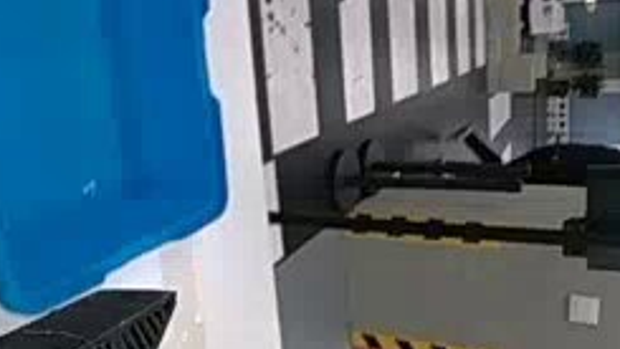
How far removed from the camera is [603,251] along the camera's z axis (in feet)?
5.31

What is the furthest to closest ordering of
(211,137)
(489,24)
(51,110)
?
1. (489,24)
2. (211,137)
3. (51,110)

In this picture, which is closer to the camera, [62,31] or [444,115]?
[62,31]

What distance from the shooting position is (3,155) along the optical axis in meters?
0.46

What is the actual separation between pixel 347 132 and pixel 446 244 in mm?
763

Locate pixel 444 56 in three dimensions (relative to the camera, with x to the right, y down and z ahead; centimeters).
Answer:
(115.9, -101.5, 456.0)

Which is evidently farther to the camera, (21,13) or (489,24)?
(489,24)

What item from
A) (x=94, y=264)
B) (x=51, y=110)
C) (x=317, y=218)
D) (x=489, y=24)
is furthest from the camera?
(x=489, y=24)

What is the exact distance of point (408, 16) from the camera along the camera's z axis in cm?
368.6

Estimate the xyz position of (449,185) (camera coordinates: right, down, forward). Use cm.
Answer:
(66.8, 5.3, 256.4)

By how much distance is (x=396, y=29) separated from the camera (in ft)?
11.32

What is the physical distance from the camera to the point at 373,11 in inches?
121.58

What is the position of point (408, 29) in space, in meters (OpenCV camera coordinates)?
(0.690, -1.014, 3.696)

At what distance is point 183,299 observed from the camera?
64.0 cm

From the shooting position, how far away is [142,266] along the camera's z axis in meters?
0.58

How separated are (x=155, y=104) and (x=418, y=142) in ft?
11.74

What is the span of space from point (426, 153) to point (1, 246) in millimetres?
3978

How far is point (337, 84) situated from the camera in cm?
272.6

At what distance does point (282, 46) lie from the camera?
2.24 meters

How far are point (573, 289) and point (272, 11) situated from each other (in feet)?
5.83

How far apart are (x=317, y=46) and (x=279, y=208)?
0.78 m

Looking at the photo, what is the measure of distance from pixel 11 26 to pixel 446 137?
14.750ft

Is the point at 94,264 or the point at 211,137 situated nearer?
the point at 94,264
